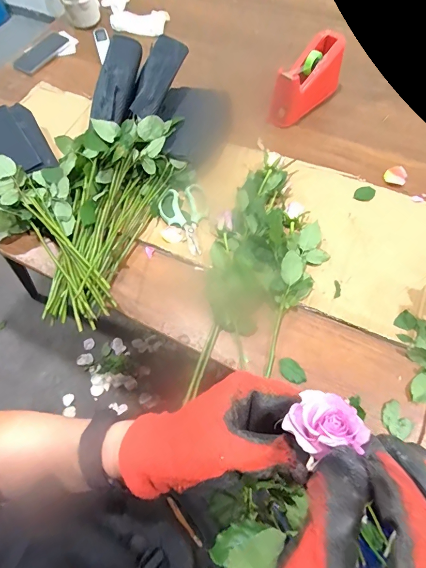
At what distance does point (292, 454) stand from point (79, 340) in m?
1.27

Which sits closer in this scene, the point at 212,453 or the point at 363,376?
the point at 212,453

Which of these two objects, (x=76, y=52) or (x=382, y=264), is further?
(x=76, y=52)

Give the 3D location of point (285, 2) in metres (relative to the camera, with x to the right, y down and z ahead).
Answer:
(0.258, -1.003, 1.205)

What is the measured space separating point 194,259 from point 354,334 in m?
0.31

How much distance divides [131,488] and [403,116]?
98.7 cm

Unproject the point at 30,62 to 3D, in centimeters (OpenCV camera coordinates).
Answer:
(-55.1, -67.0, 102.0)

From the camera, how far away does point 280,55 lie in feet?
3.35

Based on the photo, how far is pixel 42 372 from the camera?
4.330ft

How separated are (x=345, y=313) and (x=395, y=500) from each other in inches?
17.83

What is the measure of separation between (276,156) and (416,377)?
476 millimetres

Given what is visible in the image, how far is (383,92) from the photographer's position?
2.977 feet

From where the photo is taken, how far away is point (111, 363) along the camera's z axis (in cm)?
127.2

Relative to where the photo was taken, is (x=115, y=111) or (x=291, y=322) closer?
(x=291, y=322)

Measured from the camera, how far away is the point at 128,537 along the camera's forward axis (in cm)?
33.1

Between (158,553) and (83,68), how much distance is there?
49.89 inches

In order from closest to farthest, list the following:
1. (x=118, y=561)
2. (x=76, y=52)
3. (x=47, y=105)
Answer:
(x=118, y=561) < (x=47, y=105) < (x=76, y=52)

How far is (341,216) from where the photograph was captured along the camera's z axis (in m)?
0.67

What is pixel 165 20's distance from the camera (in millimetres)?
1138

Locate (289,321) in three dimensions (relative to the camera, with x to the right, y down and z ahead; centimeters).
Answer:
(12.9, 6.4, 56.9)

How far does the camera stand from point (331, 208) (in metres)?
0.68

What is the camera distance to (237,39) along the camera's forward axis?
3.527 ft

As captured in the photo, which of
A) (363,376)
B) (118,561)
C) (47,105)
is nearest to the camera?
(118,561)
